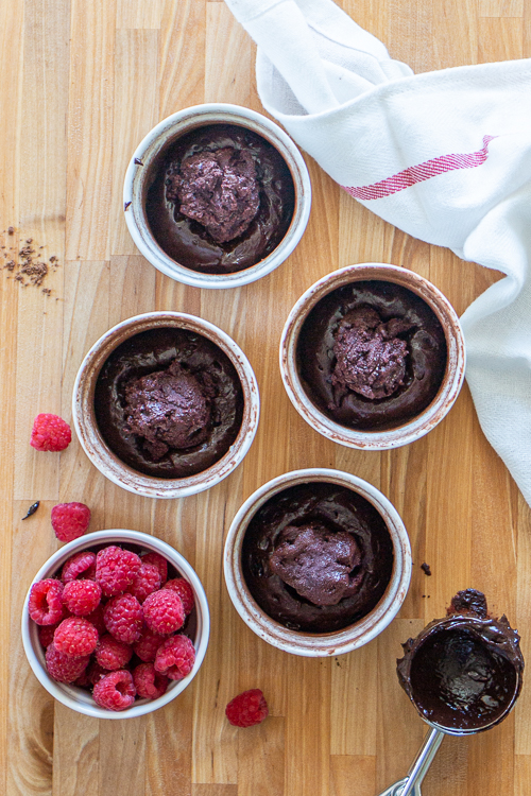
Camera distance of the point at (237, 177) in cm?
Approx. 46.0 centimetres.
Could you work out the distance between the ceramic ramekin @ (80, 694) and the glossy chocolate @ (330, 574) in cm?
Approx. 13.5 centimetres.
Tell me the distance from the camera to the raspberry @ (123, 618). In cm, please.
Approx. 44.3 centimetres.
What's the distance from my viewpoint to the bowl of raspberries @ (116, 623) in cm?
Approx. 44.4 centimetres.
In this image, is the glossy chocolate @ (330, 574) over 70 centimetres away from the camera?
Nope.
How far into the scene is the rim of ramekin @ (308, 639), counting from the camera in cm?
Approx. 46.0 centimetres.
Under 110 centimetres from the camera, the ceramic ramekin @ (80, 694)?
Yep.
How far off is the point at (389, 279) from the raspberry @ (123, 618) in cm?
Approx. 20.3 centimetres.
